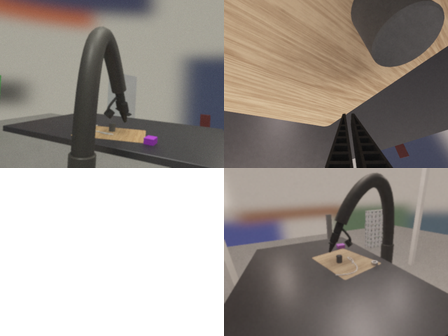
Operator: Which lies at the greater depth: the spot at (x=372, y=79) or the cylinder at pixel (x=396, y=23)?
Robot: The spot at (x=372, y=79)
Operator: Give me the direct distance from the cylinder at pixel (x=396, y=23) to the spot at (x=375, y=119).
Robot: 223 mm
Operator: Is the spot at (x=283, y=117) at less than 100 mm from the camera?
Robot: No
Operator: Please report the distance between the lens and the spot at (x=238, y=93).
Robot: 130 mm
